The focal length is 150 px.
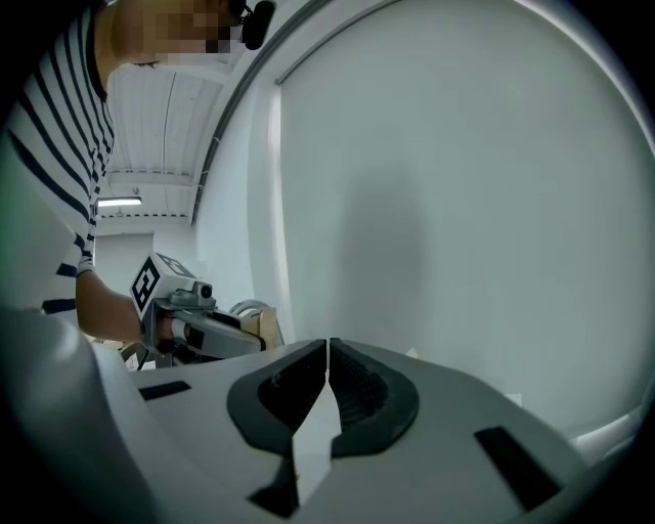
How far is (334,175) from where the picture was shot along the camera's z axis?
19.16 inches

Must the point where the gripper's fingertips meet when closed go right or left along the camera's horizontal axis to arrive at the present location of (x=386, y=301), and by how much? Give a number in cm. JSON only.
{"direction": "right", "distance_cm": 16.4}

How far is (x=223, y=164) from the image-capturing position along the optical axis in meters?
0.989

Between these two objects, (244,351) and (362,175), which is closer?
(244,351)

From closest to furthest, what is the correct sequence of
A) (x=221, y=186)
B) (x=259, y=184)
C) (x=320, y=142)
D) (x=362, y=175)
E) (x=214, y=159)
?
1. (x=362, y=175)
2. (x=320, y=142)
3. (x=259, y=184)
4. (x=221, y=186)
5. (x=214, y=159)

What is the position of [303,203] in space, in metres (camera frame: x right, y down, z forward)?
(-0.096, -0.236, 0.591)

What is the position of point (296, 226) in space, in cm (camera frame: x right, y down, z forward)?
(-12.9, -14.6, 62.2)

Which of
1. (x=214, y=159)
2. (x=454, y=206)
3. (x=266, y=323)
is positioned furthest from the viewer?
(x=214, y=159)

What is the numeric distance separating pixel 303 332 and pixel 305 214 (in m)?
0.485

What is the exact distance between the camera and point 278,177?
0.700m

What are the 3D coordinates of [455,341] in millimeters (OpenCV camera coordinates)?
(300, 185, 276)

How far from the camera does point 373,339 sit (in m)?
0.417

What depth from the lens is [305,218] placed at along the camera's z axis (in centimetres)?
58.4

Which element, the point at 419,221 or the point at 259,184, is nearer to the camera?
the point at 419,221

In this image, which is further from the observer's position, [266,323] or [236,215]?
[236,215]

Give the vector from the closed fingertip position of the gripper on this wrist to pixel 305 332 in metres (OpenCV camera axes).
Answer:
(-0.086, 0.241, 0.505)

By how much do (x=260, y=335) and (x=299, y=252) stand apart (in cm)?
48.3

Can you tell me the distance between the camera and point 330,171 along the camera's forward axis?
49.6 centimetres

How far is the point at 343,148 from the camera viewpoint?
45.5cm

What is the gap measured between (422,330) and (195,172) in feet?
9.216

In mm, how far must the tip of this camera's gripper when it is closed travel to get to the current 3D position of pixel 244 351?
85

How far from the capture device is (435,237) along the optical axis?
12.18 inches

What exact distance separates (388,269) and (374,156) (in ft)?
1.083

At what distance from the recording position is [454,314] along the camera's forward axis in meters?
0.282

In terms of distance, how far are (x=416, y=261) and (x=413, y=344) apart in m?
0.214

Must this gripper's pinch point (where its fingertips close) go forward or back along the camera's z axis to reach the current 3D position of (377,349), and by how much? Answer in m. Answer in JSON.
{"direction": "back", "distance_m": 0.020}

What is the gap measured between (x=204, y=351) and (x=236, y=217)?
0.719 m
